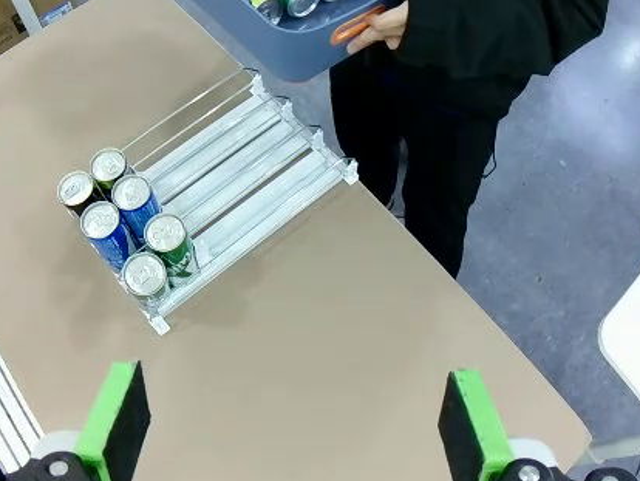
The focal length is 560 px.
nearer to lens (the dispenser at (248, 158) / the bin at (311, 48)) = the bin
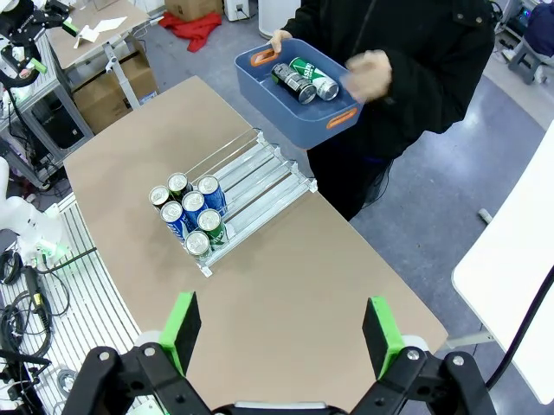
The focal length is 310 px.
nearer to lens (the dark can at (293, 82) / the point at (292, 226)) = the dark can at (293, 82)
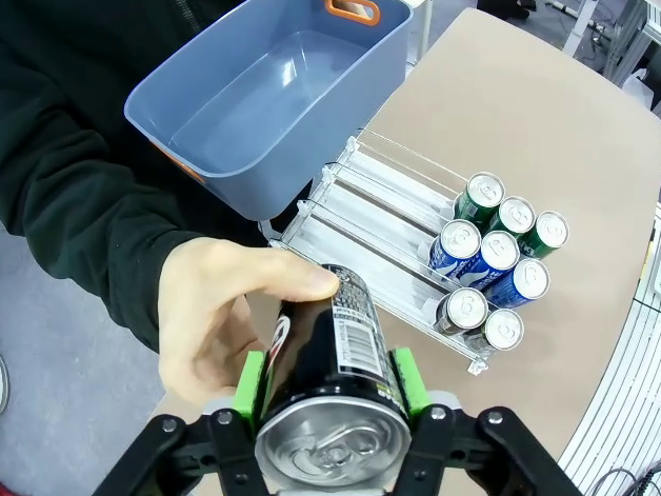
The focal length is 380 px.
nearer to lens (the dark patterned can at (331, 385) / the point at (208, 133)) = the dark patterned can at (331, 385)
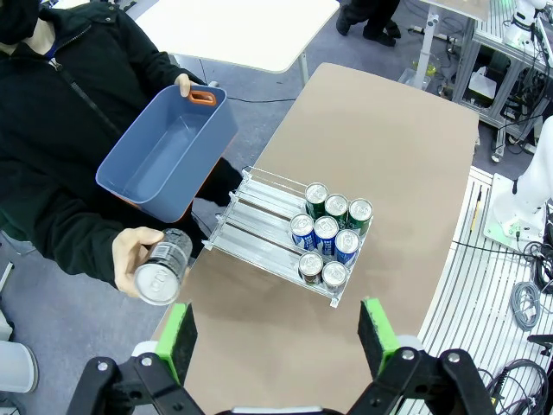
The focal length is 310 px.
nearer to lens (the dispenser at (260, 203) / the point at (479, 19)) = the dispenser at (260, 203)
